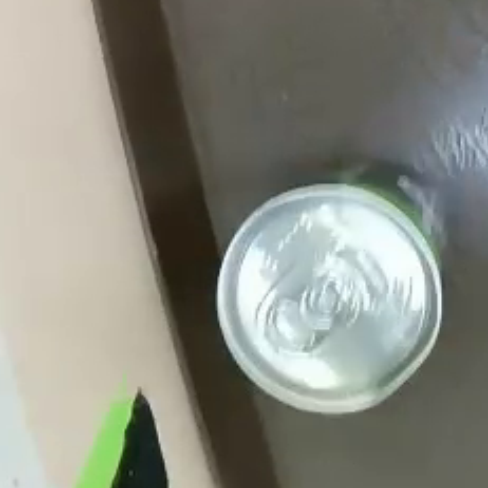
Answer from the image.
> Set the gripper width for the can located at (332, 275): how wide is it? Measure in centimetres. Roughly is fine.
5
> What's the depth to the can located at (332, 275)? Measure in centimetres. Roughly is fine.
17
